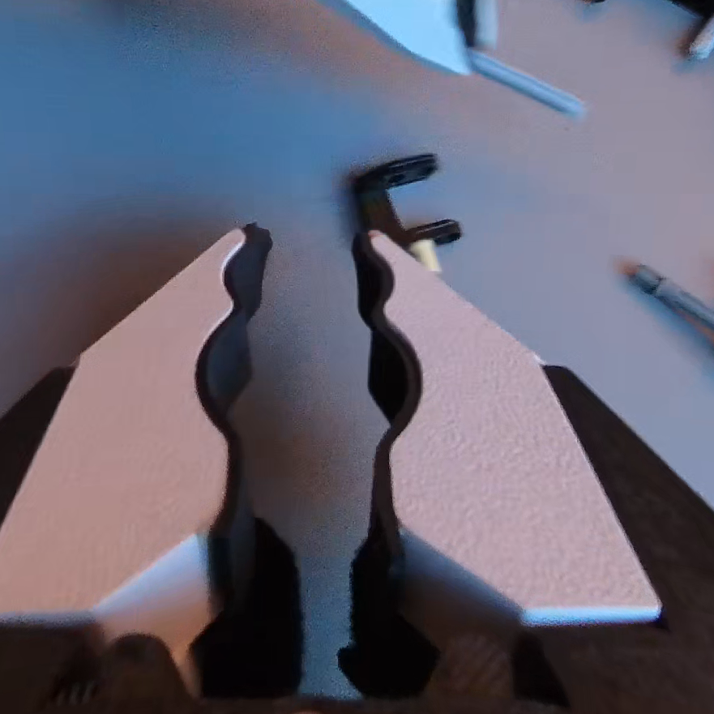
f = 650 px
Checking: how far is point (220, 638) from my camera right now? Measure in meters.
Approx. 0.151 m
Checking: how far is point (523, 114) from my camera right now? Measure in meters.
Approx. 0.183 m
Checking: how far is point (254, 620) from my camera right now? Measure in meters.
Approx. 0.152 m
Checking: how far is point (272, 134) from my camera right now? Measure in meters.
Approx. 0.182 m
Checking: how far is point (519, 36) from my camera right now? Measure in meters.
Approx. 0.189 m
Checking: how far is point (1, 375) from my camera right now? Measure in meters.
Approx. 0.165 m
